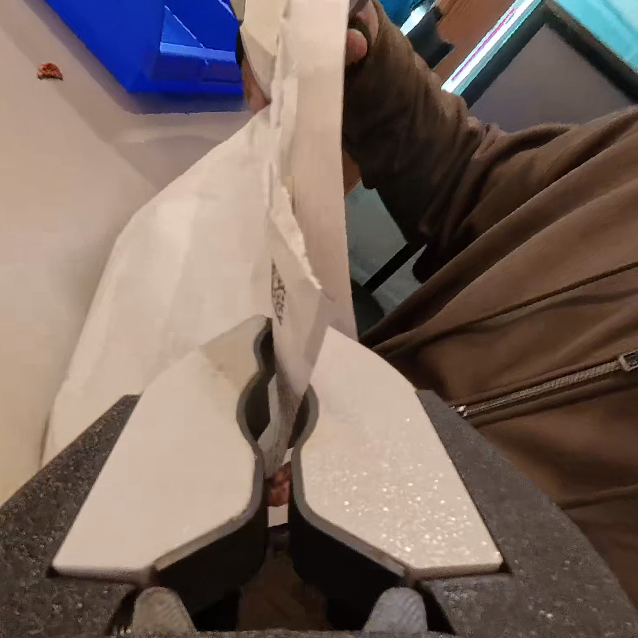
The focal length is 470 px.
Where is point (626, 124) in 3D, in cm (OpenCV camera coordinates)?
(22.6, -14.3, 38.3)

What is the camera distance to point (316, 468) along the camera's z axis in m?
0.077

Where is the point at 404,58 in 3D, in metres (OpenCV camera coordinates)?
(0.068, -0.214, 0.412)

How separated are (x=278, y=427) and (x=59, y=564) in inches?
2.57

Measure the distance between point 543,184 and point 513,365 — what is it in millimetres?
184

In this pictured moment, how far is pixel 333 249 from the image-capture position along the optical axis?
0.112 meters

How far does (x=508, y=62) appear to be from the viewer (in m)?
0.770

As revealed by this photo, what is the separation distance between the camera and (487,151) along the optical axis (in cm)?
46.8

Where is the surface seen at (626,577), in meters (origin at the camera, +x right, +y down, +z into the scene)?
(0.133, 0.115, 0.209)

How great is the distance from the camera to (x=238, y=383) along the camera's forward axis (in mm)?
96

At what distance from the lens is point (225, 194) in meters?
0.176

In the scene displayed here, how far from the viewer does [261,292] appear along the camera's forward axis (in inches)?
5.58

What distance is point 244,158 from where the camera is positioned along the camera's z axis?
0.183m

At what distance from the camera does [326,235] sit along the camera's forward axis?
11.1cm
